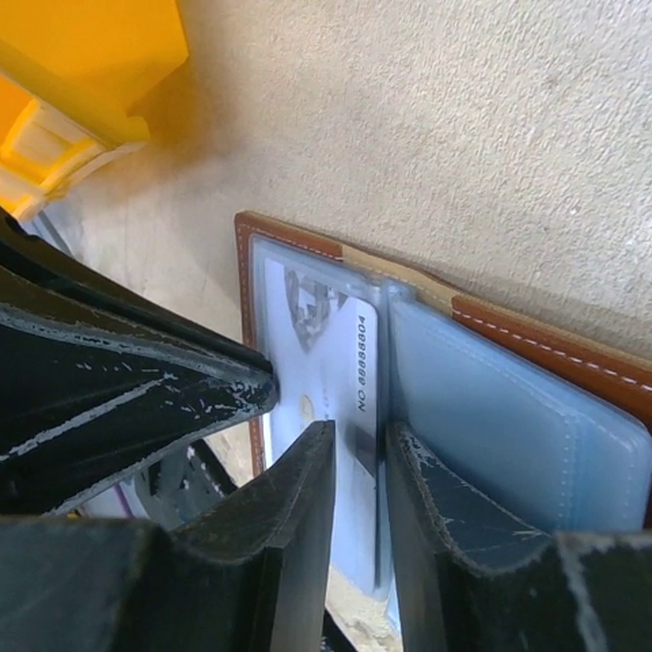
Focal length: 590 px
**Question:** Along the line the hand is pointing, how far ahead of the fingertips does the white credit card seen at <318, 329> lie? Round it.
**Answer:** 2 centimeters.

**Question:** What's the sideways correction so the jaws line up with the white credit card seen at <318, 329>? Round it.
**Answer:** Left by 1 centimeter.

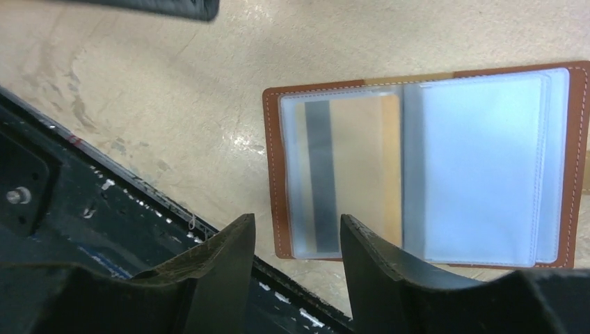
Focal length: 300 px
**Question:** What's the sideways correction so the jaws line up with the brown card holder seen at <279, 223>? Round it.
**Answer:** Left by 1 centimeter.

